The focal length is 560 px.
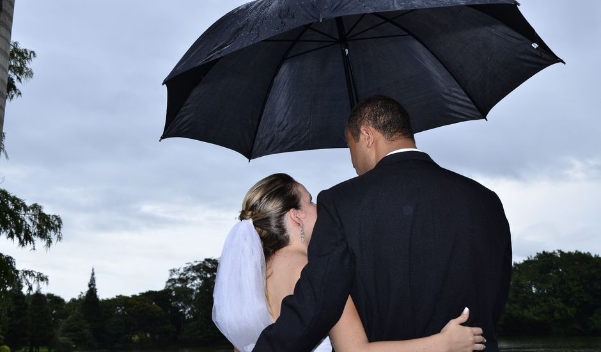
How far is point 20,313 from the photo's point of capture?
7606 cm

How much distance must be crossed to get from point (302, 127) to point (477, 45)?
1.78 metres

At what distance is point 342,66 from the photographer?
5.30 m

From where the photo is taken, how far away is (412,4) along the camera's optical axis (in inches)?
121

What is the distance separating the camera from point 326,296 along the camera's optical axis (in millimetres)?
2268

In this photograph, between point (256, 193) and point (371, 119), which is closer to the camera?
point (371, 119)

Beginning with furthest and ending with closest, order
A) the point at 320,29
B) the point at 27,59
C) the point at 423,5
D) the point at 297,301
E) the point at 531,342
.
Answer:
the point at 531,342 → the point at 27,59 → the point at 320,29 → the point at 423,5 → the point at 297,301

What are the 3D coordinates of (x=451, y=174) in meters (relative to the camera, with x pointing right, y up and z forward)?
(0.68, 0.01, 2.53)

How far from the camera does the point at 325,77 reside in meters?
5.32

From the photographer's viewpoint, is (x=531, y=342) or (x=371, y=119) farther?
(x=531, y=342)

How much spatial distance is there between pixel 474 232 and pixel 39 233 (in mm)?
21193

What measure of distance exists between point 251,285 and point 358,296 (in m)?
1.50

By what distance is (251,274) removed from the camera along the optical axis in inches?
148

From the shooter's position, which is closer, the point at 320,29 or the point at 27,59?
the point at 320,29

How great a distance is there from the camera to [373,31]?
16.7 feet

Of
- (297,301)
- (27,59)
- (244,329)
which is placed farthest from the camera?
(27,59)

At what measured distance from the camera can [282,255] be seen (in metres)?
3.77

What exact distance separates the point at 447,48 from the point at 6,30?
5.95 m

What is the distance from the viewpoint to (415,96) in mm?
5238

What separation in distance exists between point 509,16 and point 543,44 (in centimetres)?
49

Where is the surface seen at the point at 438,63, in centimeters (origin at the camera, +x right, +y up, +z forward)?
(126, 103, 511)

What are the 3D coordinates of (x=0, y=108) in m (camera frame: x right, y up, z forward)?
(-3.83, 0.86, 7.17)

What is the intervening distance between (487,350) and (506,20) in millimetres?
2696
